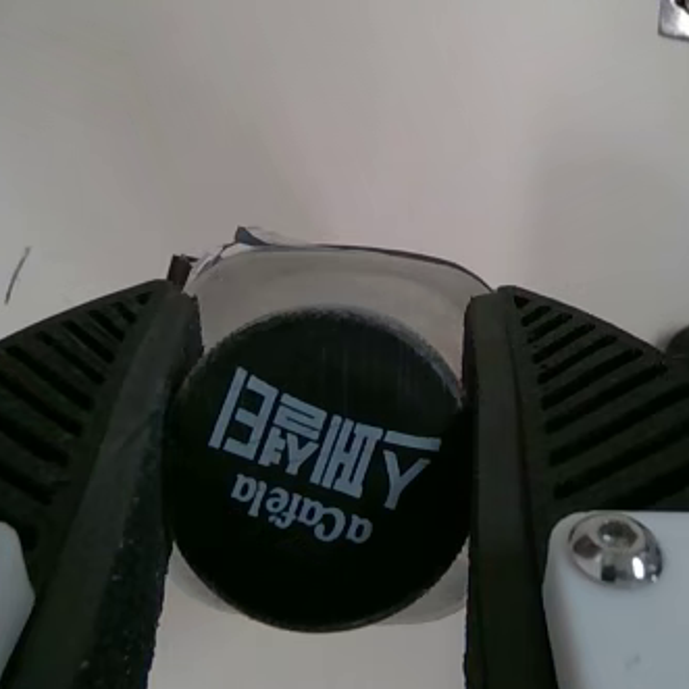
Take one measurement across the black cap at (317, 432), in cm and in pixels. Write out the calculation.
True size ≈ 4.1 cm
Endpoints: (317, 311), (317, 629)
Apparent size = 629 − 311 = 318 px
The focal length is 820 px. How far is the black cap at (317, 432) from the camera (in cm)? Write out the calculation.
Depth = focal length × true size / apparent size = 820 × 4.1 / 318 = 10.6 cm
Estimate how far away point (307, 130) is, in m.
0.33
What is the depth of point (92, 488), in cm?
8.3
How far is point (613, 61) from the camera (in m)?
0.34
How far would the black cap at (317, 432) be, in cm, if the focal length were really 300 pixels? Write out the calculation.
Depth = focal length × true size / apparent size = 300 × 4.1 / 318 = 3.9 cm
